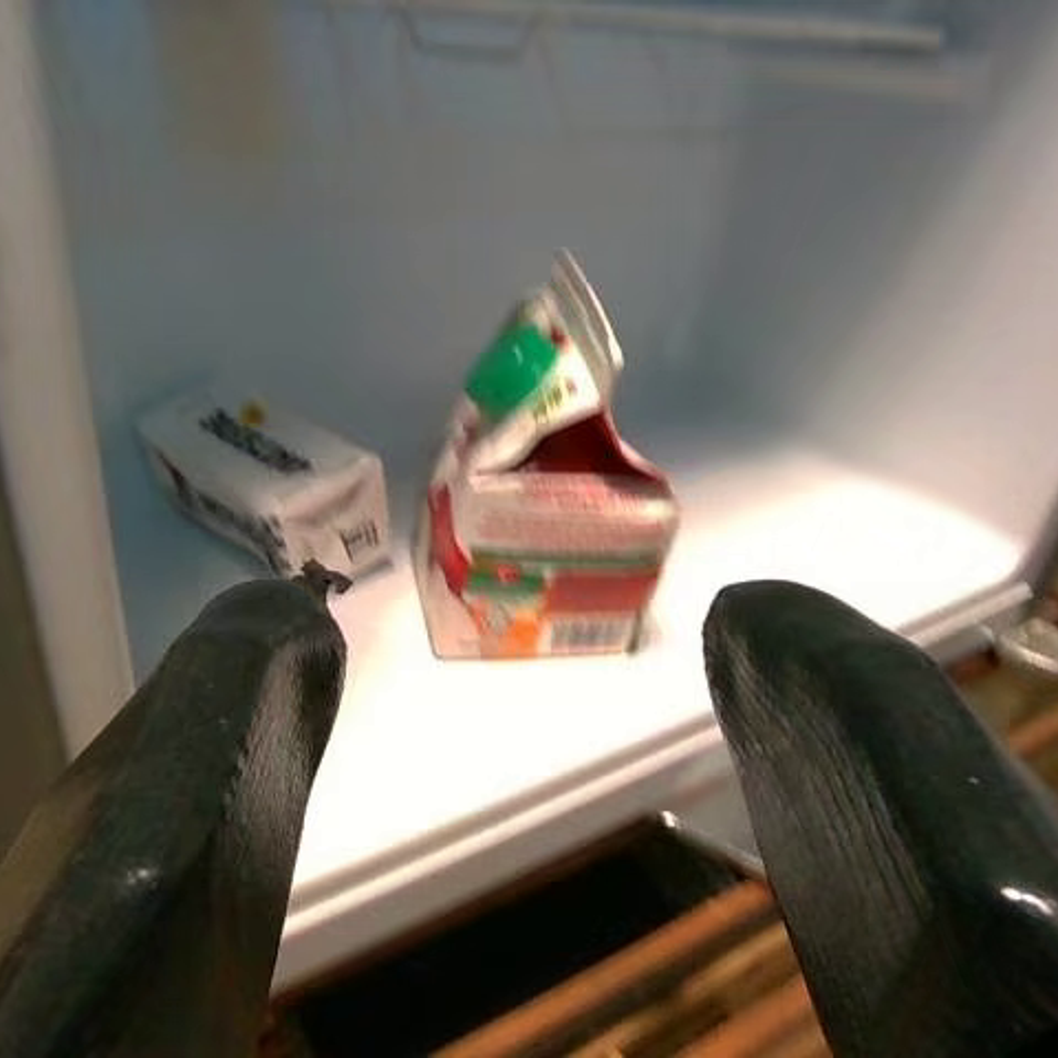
(1) Would you mind estimating how wide the small carton at (x=549, y=523) is? Roughly is fine. Tell me briefly.
Solution: It measures about 75 millimeters.
(2) How long is the small carton at (x=549, y=523) in actual size? Roughly is fine. Tell me briefly.
Solution: Best guess, 108 millimeters.
